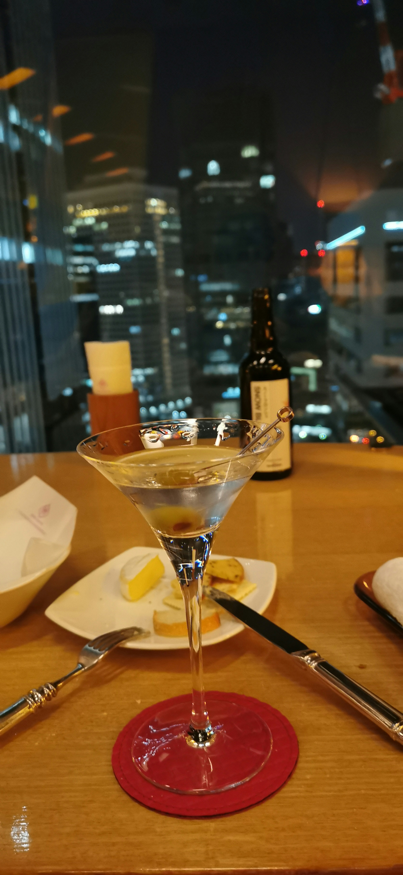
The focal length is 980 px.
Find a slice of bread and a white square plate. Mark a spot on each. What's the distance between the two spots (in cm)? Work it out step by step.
Slice of bread: pixel (178, 622), depth ≈ 65.5 cm
White square plate: pixel (118, 613), depth ≈ 70.1 cm
Difference across the image ≈ 4.4 cm
Depth difference = 70.1 - 65.5 = 4.6 cm
Total distance = √(difference across the image² + depth difference²) = √(4.4² + 4.6²) = 6.4 cm
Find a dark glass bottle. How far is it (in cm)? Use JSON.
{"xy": [266, 383], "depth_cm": 103.2}
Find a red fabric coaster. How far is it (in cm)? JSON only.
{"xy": [210, 801], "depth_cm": 51.3}
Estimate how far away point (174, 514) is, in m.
0.541
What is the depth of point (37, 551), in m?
0.732
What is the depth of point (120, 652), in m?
0.661
